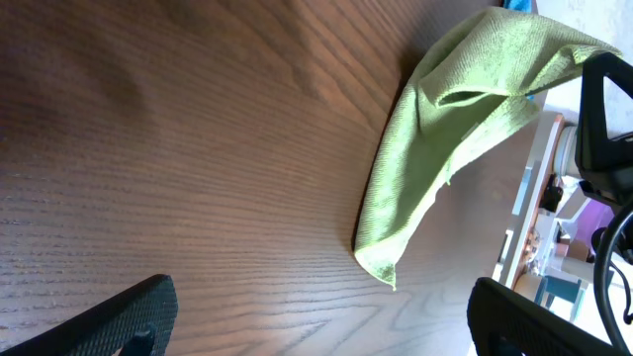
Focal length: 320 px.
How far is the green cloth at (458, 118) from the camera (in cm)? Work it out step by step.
Real size ≈ 22.4 cm
Opposite edges: (359, 223), (553, 20)
Size in the image = √((553 - 359)² + (223 - 20)²) = 281 px
Distance from the camera = focal length × real size / size in the image = 320 × 22.4 / 281 = 25.5 cm
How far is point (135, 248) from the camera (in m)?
0.157
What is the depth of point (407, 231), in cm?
33.1
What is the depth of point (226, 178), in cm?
18.5
